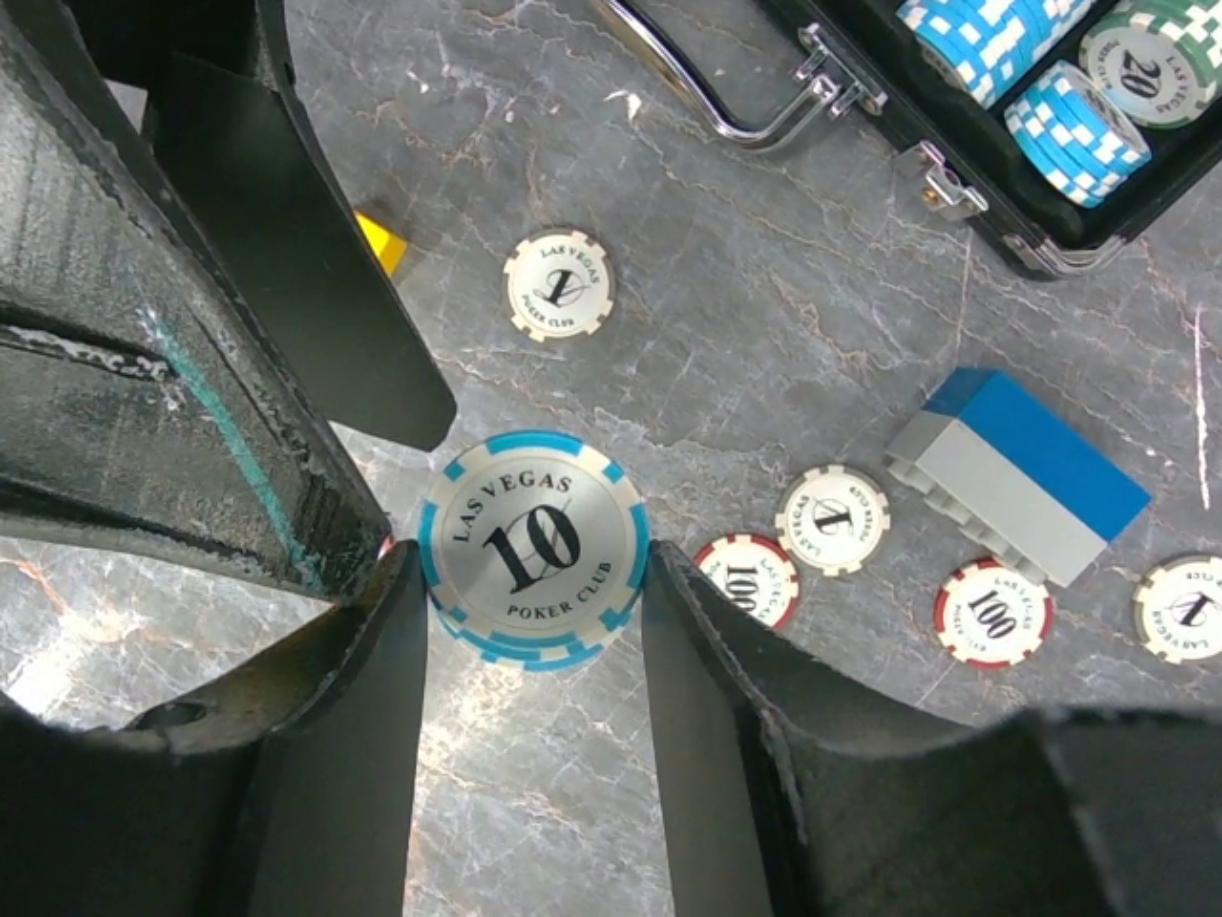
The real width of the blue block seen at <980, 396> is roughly 19 millimetres.
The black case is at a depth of 240 millimetres.
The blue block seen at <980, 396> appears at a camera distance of 254 millimetres.
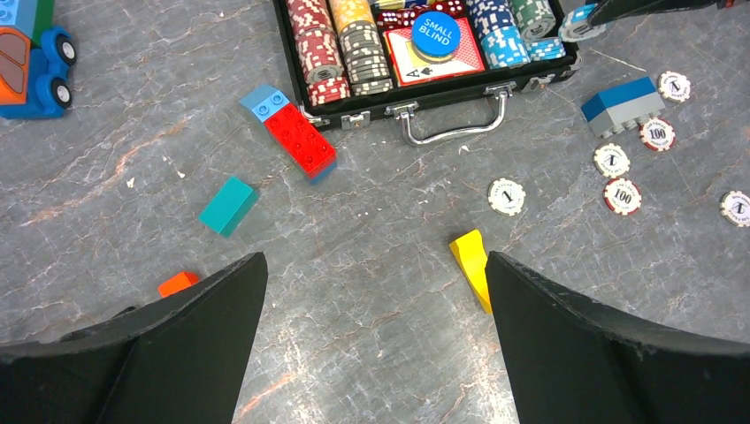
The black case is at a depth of 363 millimetres.
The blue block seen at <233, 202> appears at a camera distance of 346 millimetres.
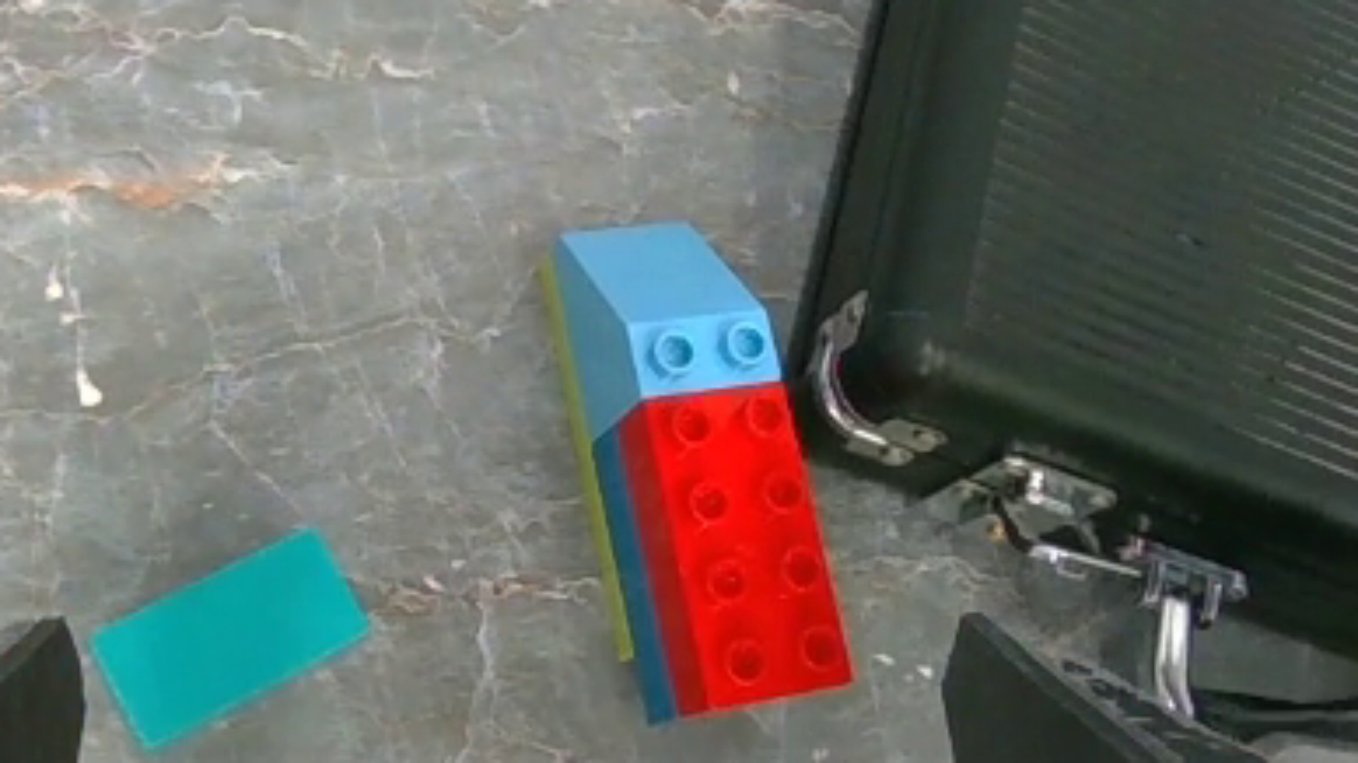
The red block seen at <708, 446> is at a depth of 308 millimetres.
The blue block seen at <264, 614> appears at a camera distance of 301 millimetres.
